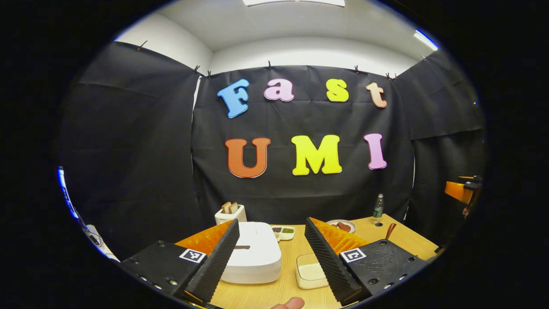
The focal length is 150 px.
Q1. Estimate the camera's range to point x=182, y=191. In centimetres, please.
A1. 80.2 cm

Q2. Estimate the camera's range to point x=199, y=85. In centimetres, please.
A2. 98.1 cm

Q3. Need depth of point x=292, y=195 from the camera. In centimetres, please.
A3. 92.5 cm

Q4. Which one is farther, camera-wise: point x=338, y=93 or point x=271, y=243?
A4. Point x=338, y=93

